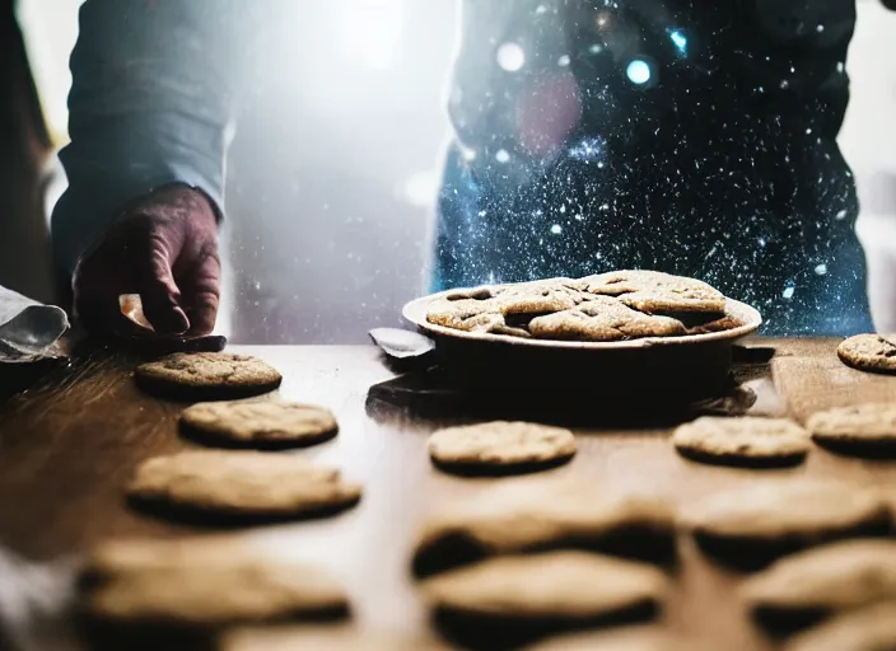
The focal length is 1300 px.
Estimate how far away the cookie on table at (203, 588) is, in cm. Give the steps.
Edge pixels: (91, 594), (348, 596)
True size ≈ 10.2 cm
Size in pixels = √((348 − 91)² + (596 − 594)²) = 257 px
Distance = focal length × true size ÷ size in pixels = 1300 × 10.2 ÷ 257 = 51.6 cm
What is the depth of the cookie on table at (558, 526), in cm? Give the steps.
Edge pixels: (416, 535), (672, 517)
True size ≈ 10.9 cm
Size in pixels = √((672 − 416)² + (535 − 517)²) = 257 px
Distance = focal length × true size ÷ size in pixels = 1300 × 10.9 ÷ 257 = 55.1 cm
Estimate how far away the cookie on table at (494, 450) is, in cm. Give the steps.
Edge pixels: (427, 446), (577, 446)
True size ≈ 7.5 cm
Size in pixels = 577 − 427 = 150 px
Distance = focal length × true size ÷ size in pixels = 1300 × 7.5 ÷ 150 = 65.0 cm
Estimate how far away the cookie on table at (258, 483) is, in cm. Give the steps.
Edge pixels: (129, 479), (362, 494)
True size ≈ 10.6 cm
Size in pixels = √((362 − 129)² + (494 − 479)²) = 233 px
Distance = focal length × true size ÷ size in pixels = 1300 × 10.6 ÷ 233 = 59.1 cm
